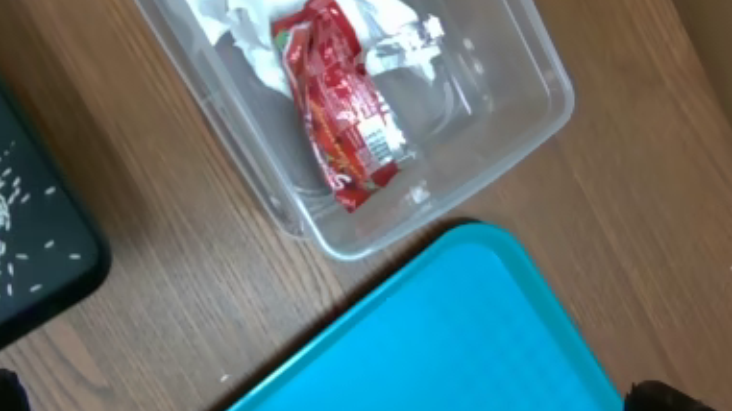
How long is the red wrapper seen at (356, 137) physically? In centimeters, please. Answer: 12.4 cm
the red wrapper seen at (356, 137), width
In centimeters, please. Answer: 4.9 cm
